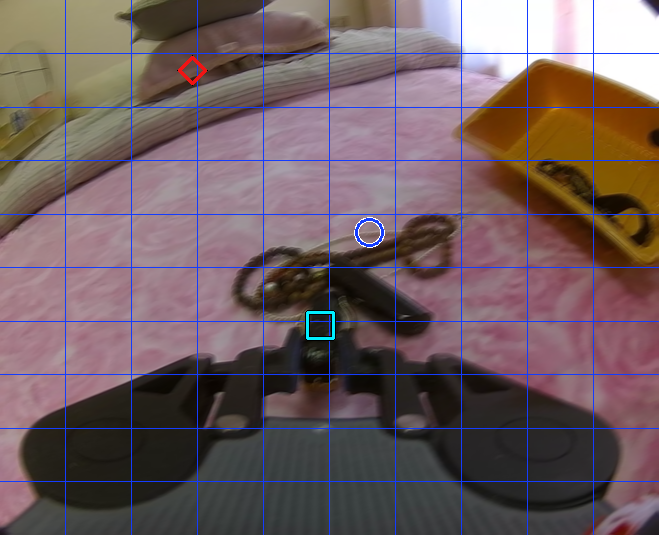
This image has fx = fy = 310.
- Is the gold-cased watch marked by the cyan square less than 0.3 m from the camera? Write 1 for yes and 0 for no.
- 1
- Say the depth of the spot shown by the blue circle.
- 0.264 m
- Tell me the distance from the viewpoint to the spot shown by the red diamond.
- 0.540 m
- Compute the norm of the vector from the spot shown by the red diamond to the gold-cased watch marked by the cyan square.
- 0.666 m
